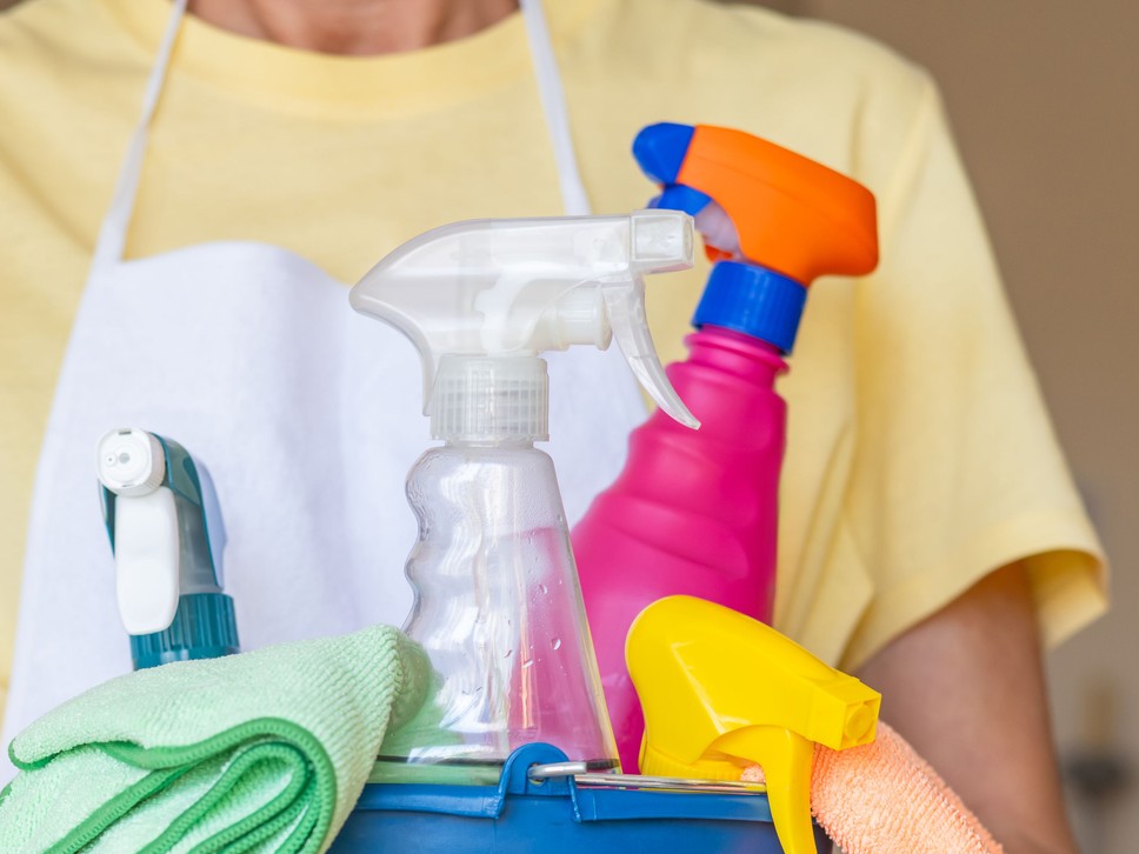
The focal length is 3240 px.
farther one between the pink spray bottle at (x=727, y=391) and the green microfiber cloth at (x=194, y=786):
The pink spray bottle
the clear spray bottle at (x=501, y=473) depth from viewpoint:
112.6 cm
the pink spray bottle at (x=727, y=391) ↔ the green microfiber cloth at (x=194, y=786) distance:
32.3 cm
